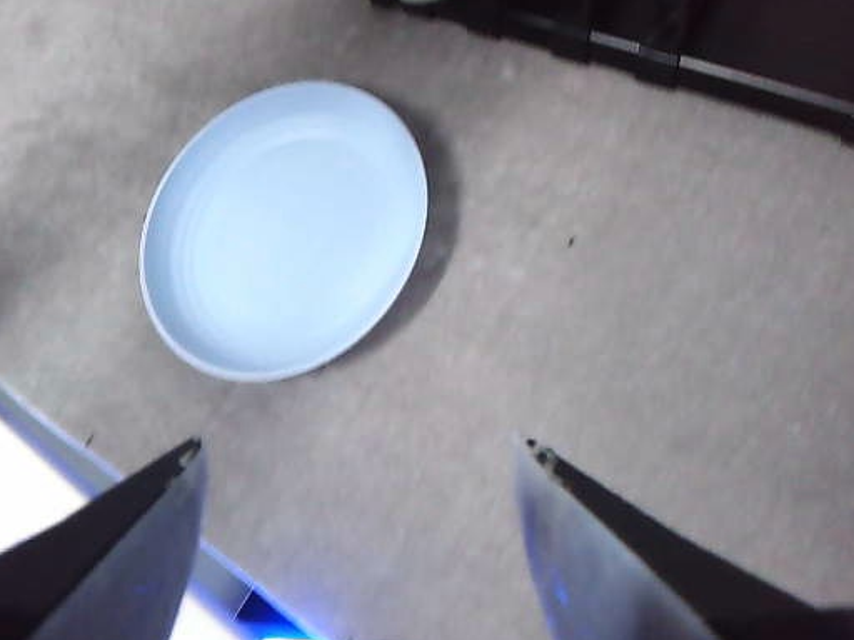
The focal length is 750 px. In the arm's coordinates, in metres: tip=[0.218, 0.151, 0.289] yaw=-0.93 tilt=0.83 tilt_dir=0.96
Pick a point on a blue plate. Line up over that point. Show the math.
Blue plate: pixel (287, 215)
Going straight down, the gripper lands at: (548, 573)
Gap right in the picture: about -0.149 m
Gap up in the picture: about 0.226 m
Picture right, in the arm's axes = (cos(yaw), sin(yaw)) = (cos(-0.93), sin(-0.93)) = (0.598, -0.802)
Picture up, in the arm's axes = (-sin(yaw), cos(yaw)) = (0.802, 0.598)
Move = gap right * picture right + gap up * picture up = -0.149 * (0.598, -0.802) + 0.226 * (0.802, 0.598) = (0.092, 0.255) m
New position = tip + move = (0.218, 0.151) + (0.092, 0.255) = (0.310, 0.406) m
Length of the move = sqrt(0.092^2 + 0.255^2) = 0.271 m
Lined up to begin with (within 0.02 m)? 0.271 >= 0.02, so no
